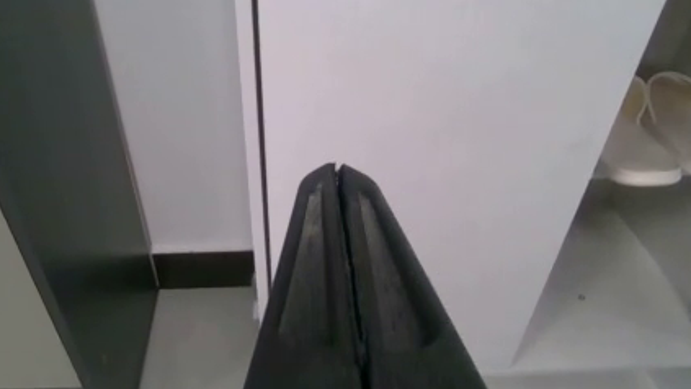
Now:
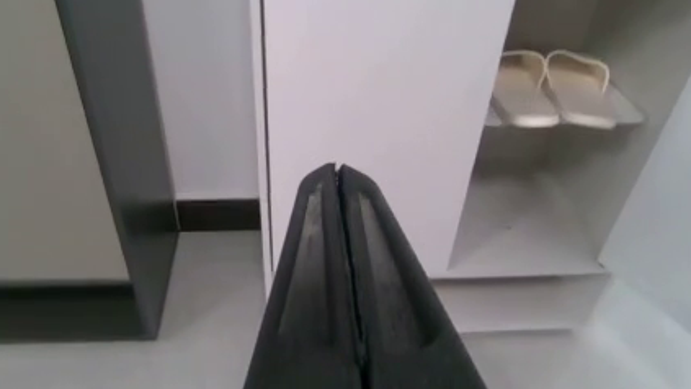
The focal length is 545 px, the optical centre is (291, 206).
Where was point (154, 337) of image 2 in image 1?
out of view
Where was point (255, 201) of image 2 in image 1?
[249, 253]
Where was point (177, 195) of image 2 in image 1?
[153, 247]
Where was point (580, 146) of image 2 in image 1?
[673, 190]
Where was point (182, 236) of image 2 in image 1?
[162, 294]
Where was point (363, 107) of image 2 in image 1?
[410, 168]
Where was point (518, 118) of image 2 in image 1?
[621, 172]
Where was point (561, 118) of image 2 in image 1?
[683, 172]
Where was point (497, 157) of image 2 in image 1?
hidden
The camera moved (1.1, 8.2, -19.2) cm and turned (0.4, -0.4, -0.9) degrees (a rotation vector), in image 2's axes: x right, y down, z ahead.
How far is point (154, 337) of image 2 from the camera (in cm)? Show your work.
Match in image 1: out of view, so can't triangulate
Depth by eye ≈ 82.6 cm
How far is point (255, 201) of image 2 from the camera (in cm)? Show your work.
Match in image 1: (249, 253)
Lens distortion: small
Without the rotation = (249, 253) rotated by (-0.4, 0.4, 0.9) degrees = (252, 256)
Disparity in y = 256 - 201 = 55 px
Pixels from centre = 256 - 206 = 50 px
Depth = (focal length · move down - pixels from centre · move ahead) / disparity = (545 · 8.2 - 50 · (-19.2)) / 55 = (4469 - (-960)) / 55 = 5429 / 55 = 98.7 cm
